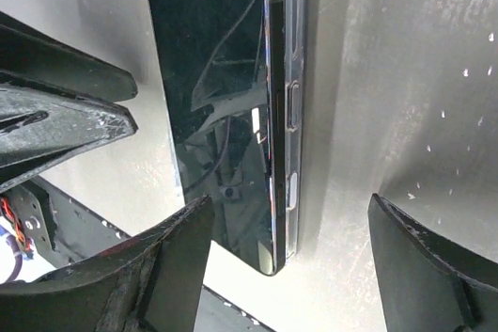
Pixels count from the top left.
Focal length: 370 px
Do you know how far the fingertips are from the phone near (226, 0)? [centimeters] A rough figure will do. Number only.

8

